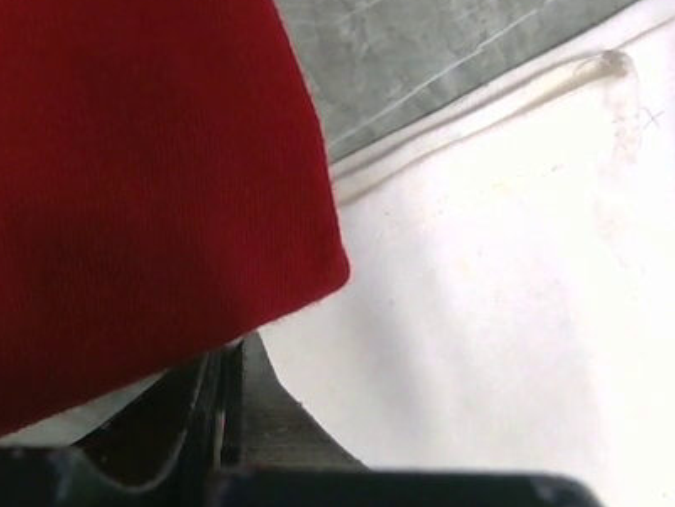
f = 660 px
| more distant: the dark red t-shirt near (9,106) or the white cloth near (564,325) | white cloth |
| depth separation pixel (15,26) to pixel (473,334) (centimetres) | 10.8 |
| pixel (217,144) depth from viewpoint (centimetres) | 8.9 |
| direct distance the dark red t-shirt near (9,106)–pixel (559,388) (centimetres) | 17.6 |
